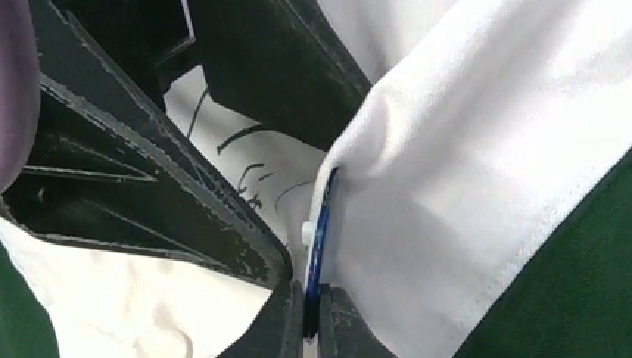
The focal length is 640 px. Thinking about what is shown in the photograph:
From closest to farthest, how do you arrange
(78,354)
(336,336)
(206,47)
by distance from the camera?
(336,336), (206,47), (78,354)

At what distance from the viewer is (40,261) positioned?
304 mm

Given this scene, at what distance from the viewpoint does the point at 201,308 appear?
0.239m

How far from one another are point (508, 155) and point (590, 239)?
30mm

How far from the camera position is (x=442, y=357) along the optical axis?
175mm

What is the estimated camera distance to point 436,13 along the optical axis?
0.197 meters

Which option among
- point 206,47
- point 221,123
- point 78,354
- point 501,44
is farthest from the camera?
point 78,354

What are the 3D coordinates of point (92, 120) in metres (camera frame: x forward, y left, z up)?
(0.144, 0.050, 0.013)

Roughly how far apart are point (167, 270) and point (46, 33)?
0.132m

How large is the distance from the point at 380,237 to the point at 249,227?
0.152 ft

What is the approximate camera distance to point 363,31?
213 millimetres

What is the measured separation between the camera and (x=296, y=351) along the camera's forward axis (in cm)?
11.2

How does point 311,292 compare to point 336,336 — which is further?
point 311,292

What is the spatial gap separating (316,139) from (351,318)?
0.082m

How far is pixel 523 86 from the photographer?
0.165m

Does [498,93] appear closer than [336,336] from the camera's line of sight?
No

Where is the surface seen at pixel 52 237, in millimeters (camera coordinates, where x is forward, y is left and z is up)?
(174, 72, -16)

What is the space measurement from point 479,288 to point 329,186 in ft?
0.166

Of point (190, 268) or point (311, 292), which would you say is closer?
point (311, 292)

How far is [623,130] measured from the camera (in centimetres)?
15.6

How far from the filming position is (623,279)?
151mm

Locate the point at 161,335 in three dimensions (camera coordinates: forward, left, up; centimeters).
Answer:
(24.9, 6.1, -6.2)

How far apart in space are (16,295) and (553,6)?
28.4cm
